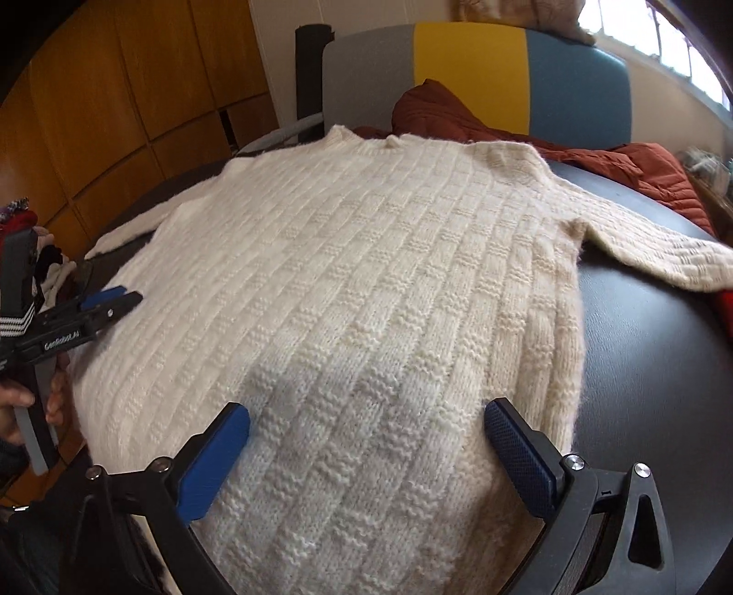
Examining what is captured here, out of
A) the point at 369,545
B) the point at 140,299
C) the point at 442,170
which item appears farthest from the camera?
the point at 442,170

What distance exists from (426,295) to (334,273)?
0.059 metres

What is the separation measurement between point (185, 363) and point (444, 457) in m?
0.146

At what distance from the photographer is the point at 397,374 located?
0.121 metres

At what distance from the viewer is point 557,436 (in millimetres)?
90

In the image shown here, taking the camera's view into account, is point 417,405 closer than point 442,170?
Yes

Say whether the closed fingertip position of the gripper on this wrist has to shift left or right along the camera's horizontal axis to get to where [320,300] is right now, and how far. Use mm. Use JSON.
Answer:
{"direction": "left", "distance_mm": 26}

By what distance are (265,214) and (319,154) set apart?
163mm

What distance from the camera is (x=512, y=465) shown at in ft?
0.265

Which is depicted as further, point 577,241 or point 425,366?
point 577,241

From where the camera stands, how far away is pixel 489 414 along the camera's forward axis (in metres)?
0.101

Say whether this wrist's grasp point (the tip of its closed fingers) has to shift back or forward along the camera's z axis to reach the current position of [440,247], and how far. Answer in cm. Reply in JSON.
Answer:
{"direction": "forward", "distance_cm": 4.5}

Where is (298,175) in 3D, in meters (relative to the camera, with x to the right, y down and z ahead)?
(-0.080, -0.172, 0.299)

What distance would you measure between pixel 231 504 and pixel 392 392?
87 millimetres

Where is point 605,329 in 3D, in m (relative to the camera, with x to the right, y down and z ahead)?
(0.145, 0.006, 0.125)

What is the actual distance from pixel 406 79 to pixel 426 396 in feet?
3.346

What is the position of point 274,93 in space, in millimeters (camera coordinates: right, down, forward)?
(-494, -1226, 1106)

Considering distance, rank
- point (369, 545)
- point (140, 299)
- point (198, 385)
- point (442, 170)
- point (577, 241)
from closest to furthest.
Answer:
point (369, 545), point (198, 385), point (577, 241), point (140, 299), point (442, 170)

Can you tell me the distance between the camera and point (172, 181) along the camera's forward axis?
2.016 feet

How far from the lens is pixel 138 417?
0.392ft

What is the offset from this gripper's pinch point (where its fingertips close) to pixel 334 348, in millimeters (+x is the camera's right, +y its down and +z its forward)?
(-16, -23, 5)

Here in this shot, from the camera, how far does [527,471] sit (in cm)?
7.1

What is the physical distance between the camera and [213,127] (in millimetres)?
909

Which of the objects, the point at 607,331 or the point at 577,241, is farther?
the point at 577,241

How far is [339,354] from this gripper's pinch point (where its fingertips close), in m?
0.024

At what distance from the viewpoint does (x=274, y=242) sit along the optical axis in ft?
0.690

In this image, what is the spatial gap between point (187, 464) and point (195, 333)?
11.2 cm
